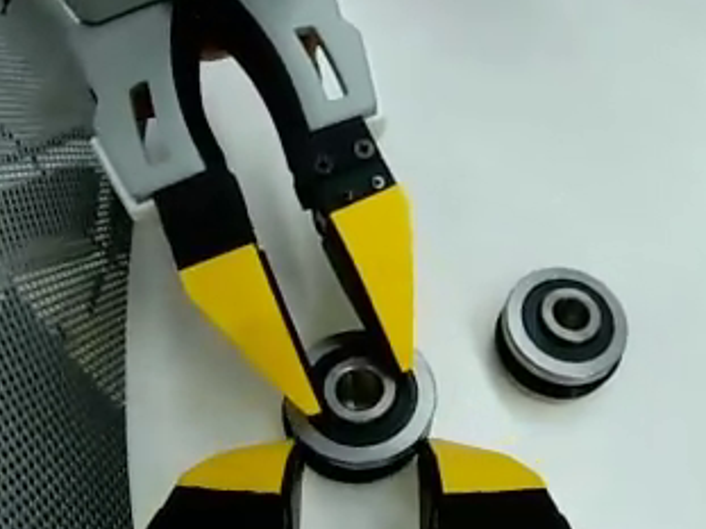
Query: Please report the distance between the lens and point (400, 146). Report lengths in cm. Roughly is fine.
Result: Around 23 centimeters
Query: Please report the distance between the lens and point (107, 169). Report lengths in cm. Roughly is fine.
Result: Around 12 centimeters
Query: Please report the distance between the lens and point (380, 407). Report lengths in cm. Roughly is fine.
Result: Around 12 centimeters
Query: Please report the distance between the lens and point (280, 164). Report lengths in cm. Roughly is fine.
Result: Around 22 centimeters
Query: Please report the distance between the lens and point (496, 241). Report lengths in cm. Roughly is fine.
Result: Around 18 centimeters
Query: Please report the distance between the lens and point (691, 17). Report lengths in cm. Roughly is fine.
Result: Around 37 centimeters
